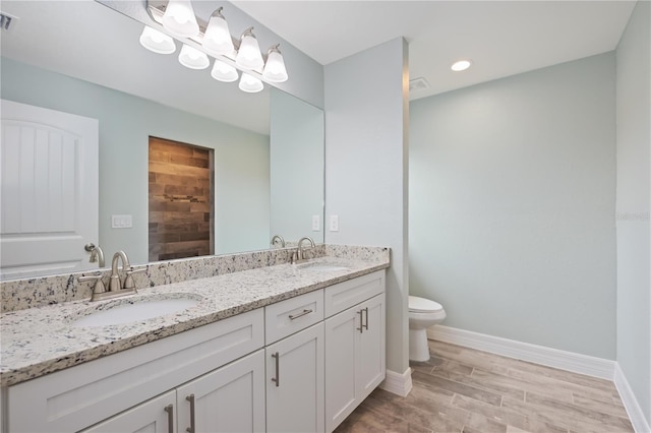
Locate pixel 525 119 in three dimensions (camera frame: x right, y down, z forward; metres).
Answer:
(1.63, -0.79, 2.36)

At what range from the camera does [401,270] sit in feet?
6.30

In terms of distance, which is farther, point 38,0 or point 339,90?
point 339,90

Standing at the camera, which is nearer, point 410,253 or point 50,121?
point 50,121

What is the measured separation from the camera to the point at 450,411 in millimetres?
1726

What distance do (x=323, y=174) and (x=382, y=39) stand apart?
1.00 m

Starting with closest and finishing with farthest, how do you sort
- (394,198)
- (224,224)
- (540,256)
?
(224,224)
(394,198)
(540,256)

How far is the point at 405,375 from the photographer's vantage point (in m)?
1.91

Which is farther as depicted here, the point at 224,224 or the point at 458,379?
the point at 458,379

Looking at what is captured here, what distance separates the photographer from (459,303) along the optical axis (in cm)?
264

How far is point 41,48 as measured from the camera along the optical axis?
1.04 m

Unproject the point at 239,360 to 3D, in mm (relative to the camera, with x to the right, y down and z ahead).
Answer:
(-298, 499, 1003)

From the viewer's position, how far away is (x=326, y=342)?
4.59 ft

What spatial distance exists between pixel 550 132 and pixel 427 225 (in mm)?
1202

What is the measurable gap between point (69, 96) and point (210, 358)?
110 centimetres

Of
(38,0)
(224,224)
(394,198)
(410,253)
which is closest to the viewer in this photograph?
(38,0)

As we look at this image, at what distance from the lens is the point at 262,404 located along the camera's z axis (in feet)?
3.54

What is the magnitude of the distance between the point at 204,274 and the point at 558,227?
100.0 inches

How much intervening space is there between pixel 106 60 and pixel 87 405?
1.26 metres

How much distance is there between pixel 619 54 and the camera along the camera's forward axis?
6.35 feet

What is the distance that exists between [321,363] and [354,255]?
34.0 inches

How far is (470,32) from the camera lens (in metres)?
1.84

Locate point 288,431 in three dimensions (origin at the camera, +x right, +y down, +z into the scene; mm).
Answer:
(-152, 883, 1188)
